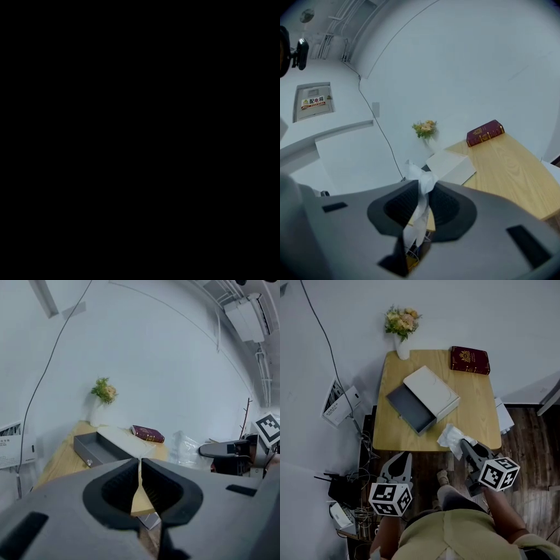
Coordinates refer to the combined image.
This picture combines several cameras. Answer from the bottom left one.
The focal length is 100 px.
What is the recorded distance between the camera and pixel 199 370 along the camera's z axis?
927 mm

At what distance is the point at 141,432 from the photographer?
2.213 feet

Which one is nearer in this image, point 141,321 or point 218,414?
point 141,321

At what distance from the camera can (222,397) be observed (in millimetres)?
1205

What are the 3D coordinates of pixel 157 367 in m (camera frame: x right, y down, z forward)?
(0.154, -0.448, 0.755)

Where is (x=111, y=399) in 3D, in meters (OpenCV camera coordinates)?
(-0.193, -0.140, 0.628)

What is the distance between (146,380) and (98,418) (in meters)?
0.473

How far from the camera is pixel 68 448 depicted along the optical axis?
1.067ft

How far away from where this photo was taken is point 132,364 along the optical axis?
2.233 feet

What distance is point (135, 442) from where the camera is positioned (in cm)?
41.4

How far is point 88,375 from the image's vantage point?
59.4 cm

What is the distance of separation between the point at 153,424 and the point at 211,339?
5.013 feet

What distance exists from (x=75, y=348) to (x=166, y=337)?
0.809 metres

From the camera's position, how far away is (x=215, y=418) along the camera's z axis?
1212 millimetres

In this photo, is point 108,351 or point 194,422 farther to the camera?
point 194,422

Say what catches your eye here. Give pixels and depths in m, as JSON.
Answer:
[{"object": "grey tray", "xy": [100, 447], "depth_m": 0.398}]

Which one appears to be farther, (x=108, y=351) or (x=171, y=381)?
(x=171, y=381)

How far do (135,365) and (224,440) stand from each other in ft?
6.511
